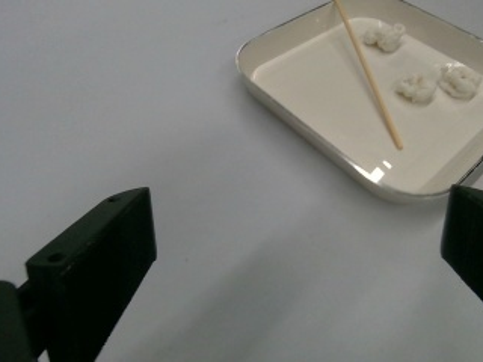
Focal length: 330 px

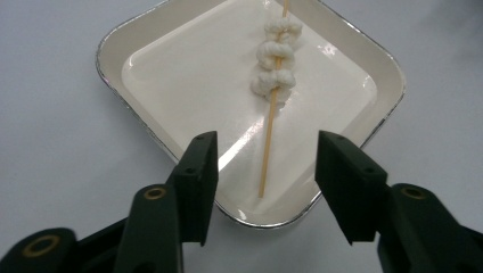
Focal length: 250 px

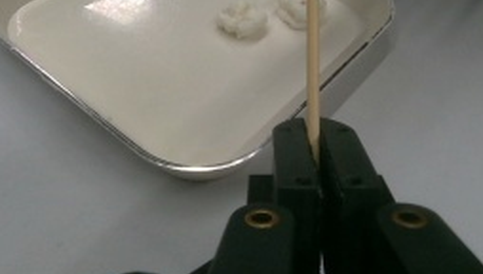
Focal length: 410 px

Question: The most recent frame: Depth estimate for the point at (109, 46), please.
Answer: 0.190 m

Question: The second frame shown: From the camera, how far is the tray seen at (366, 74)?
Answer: 0.177 m

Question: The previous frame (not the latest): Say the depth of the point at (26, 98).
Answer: 0.144 m

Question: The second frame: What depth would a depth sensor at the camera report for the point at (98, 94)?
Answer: 0.150 m

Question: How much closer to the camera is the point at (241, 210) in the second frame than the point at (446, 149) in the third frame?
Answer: 0.040 m

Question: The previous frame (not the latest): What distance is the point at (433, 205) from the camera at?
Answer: 0.061 m

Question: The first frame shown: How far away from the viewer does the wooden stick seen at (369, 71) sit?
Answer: 0.217 m

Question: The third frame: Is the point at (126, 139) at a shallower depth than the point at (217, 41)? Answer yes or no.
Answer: yes

